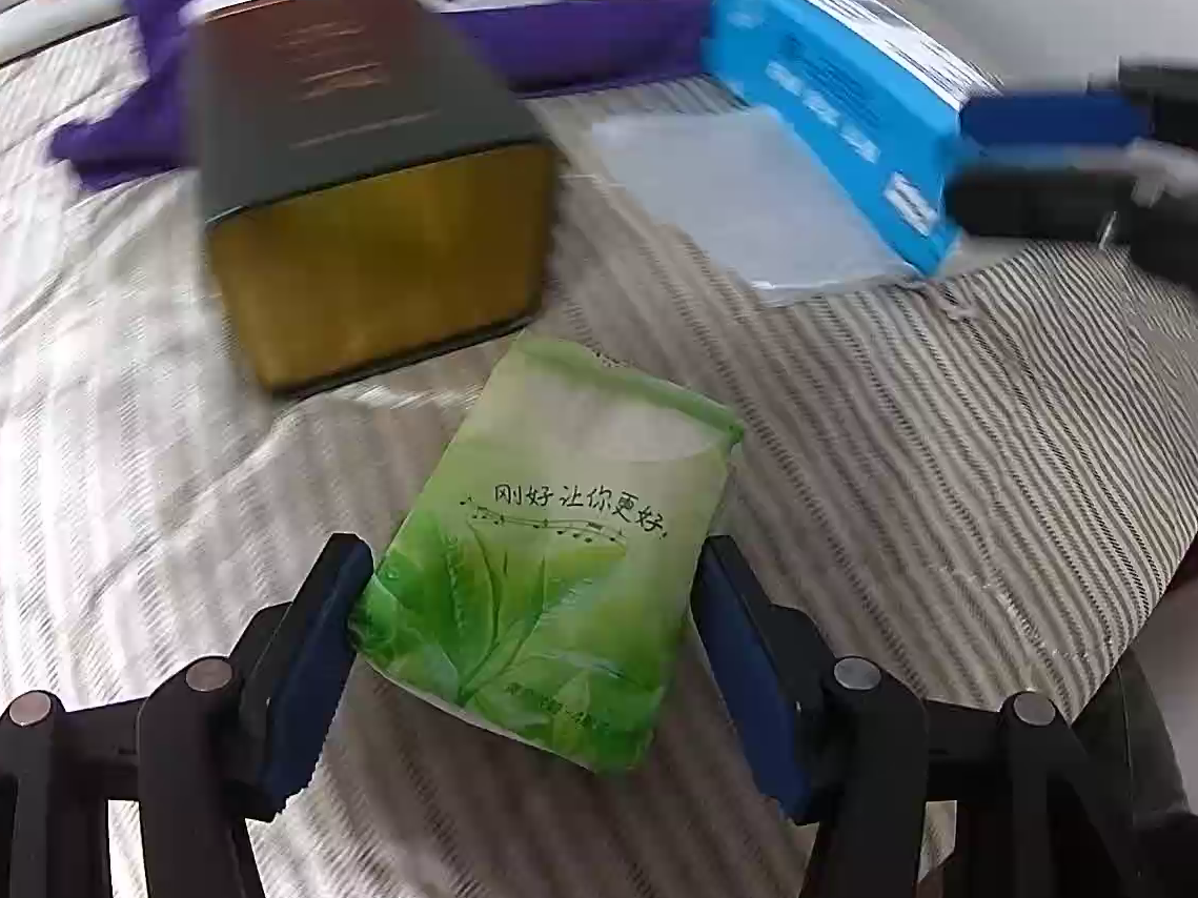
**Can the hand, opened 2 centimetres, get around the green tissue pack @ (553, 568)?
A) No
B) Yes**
A) No

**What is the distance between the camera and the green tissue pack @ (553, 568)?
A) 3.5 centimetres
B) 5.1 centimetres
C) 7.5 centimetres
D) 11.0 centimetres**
D) 11.0 centimetres

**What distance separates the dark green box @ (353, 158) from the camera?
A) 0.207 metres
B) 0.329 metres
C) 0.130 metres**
C) 0.130 metres

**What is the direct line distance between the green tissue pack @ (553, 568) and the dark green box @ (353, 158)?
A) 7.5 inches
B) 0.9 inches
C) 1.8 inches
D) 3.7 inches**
D) 3.7 inches

